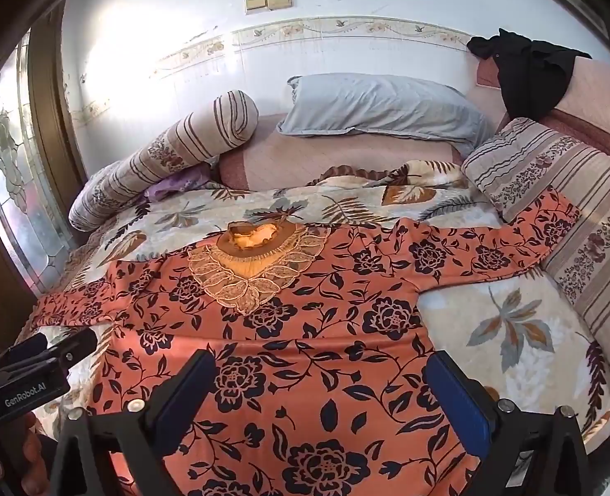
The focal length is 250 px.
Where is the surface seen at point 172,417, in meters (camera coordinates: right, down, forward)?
(-0.046, 0.055, 0.063)

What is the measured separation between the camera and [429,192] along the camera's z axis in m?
0.603

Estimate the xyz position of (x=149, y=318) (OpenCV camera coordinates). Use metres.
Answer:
(-0.258, 0.109, 0.350)

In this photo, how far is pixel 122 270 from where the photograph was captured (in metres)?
0.429

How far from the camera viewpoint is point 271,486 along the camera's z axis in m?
0.157

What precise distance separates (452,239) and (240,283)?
396mm

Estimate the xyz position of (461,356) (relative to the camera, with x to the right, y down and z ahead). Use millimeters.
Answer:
(190, 127, 246)

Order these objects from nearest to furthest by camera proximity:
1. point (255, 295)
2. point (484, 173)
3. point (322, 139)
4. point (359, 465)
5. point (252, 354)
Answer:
point (359, 465) < point (252, 354) < point (255, 295) < point (484, 173) < point (322, 139)

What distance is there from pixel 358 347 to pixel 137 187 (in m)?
0.742

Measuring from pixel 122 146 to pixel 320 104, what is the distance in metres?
1.004

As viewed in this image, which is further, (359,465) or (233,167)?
(233,167)

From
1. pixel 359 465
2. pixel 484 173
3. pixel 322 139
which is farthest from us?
pixel 322 139

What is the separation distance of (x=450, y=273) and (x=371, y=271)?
0.133 metres

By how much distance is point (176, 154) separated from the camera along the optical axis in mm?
586

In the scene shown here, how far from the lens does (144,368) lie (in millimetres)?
269

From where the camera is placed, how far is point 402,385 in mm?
223

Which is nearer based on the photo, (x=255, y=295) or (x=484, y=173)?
(x=255, y=295)

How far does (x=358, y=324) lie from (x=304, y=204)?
371mm

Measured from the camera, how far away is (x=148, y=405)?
61mm

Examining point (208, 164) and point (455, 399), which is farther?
point (208, 164)

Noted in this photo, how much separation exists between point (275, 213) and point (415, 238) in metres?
0.326

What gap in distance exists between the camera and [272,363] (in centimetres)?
27.0

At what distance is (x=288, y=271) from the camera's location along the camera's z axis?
0.412 m
